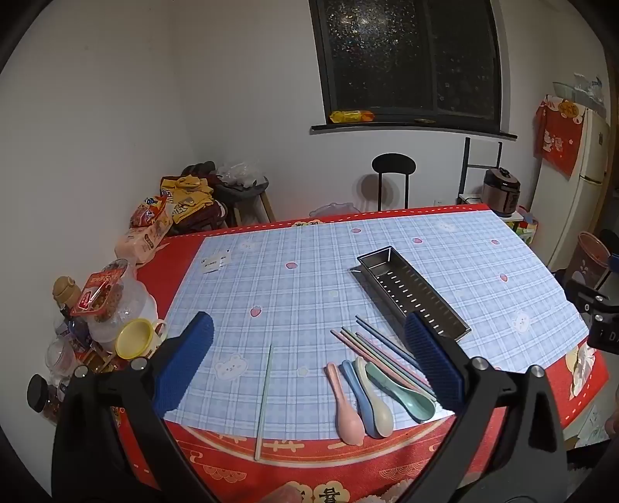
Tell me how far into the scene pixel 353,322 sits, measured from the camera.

The estimated depth of pixel 353,322 from the camera is 44.5 centimetres.

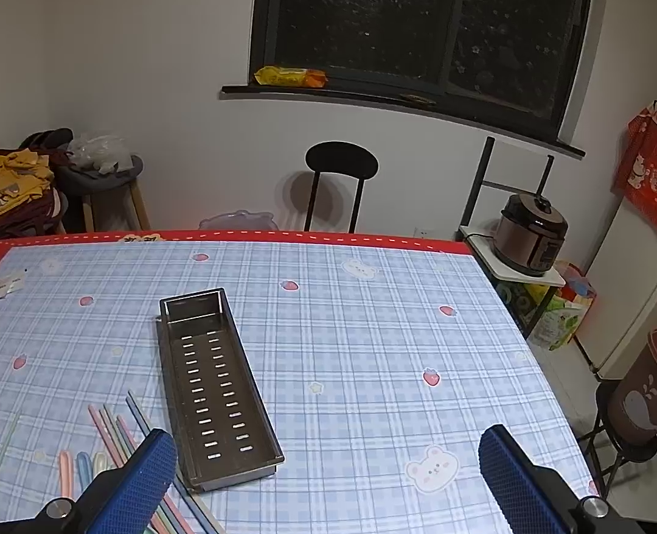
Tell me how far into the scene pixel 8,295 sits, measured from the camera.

The estimated depth of pixel 8,295 from the camera is 51.9 centimetres.

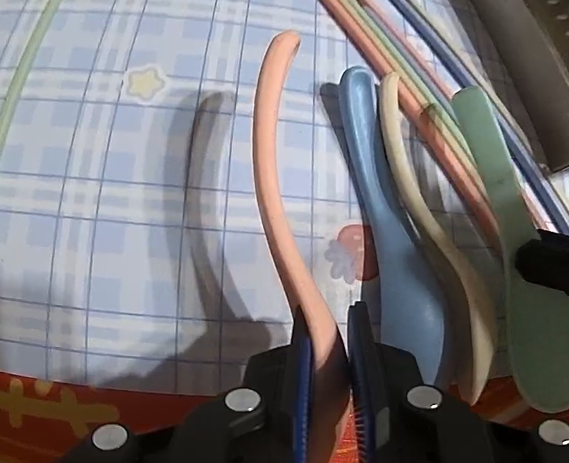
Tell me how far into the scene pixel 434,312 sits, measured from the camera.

The estimated depth of pixel 434,312 from the camera is 15.5 centimetres.

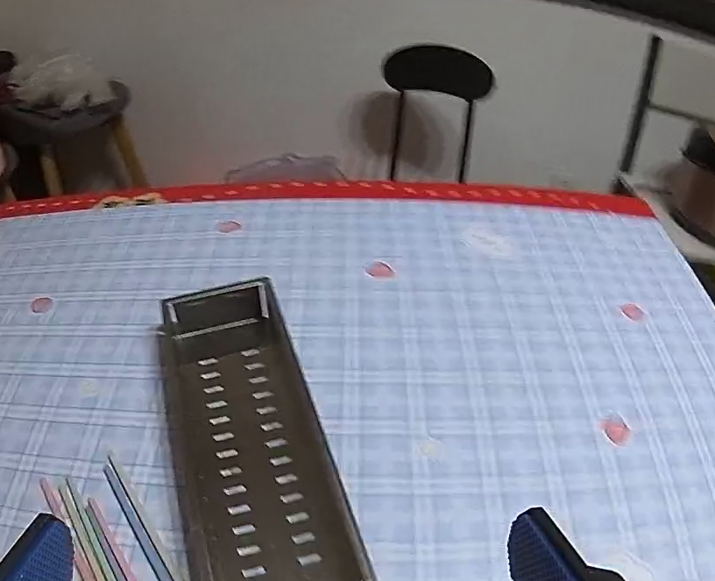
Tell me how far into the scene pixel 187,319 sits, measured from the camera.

The estimated depth of pixel 187,319 from the camera is 45.5 centimetres.

